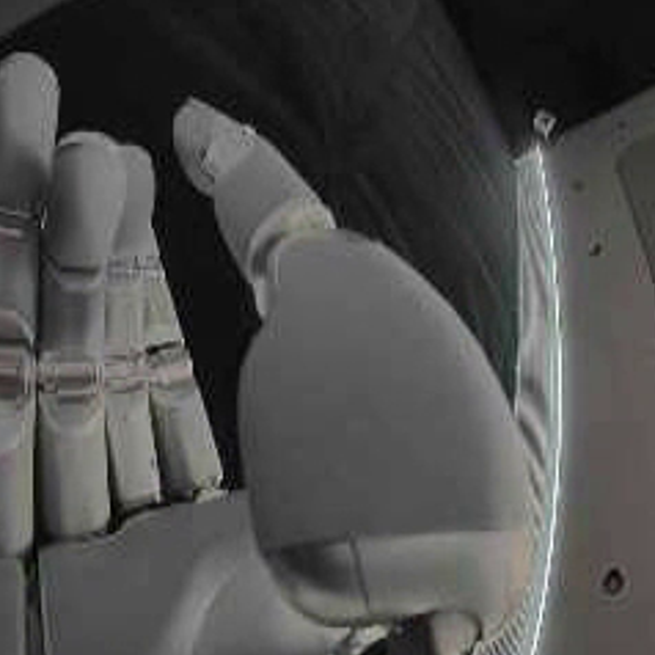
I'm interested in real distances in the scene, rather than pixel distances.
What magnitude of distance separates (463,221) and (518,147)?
83.94 inches

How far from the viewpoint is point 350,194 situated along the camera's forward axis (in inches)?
44.35

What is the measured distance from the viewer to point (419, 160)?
156.2 centimetres

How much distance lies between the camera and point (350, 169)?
1151mm

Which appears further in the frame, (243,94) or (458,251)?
(458,251)

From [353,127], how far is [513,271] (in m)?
1.79

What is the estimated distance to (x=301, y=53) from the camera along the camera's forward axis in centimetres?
106.2

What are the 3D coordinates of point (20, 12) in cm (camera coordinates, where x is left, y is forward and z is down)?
(23.1, 17.8, -20.2)

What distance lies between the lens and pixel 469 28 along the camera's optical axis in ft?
9.12

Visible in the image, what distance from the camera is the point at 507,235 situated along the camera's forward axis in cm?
253.9

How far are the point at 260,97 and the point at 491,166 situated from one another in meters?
2.17

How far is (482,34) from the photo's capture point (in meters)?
2.78

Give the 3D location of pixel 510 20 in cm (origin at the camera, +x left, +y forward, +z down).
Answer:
(-168.7, 261.5, -197.2)

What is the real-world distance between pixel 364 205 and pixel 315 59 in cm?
42.5

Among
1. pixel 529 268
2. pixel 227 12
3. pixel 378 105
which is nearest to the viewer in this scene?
pixel 227 12

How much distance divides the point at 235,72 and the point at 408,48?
1.32 metres

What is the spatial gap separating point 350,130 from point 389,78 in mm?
503

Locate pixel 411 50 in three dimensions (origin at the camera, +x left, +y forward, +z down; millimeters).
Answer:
(-509, 1781, -1153)

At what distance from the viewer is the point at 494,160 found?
2.61 metres

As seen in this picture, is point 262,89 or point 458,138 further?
point 458,138

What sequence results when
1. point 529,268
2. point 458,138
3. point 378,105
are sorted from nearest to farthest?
point 378,105
point 458,138
point 529,268

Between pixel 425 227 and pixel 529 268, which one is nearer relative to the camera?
pixel 425 227

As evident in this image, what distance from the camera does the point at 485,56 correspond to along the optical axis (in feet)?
9.49
